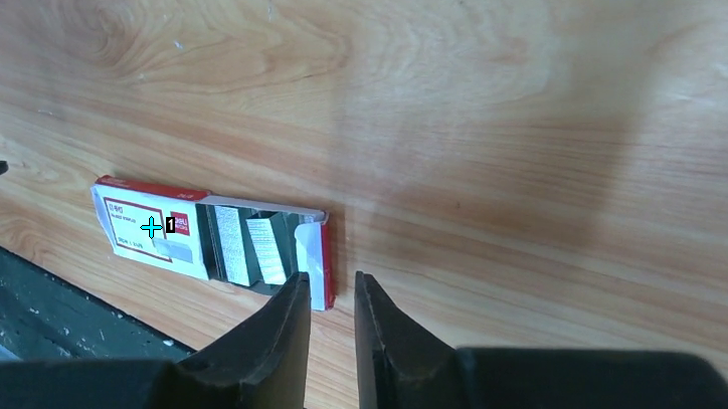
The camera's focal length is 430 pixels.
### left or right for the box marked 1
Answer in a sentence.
The lateral correction needed for the box marked 1 is to the left.

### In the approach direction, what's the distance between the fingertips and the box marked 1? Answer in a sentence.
Along the tool axis, the box marked 1 sits beyond the tool tip by 0.044 m.

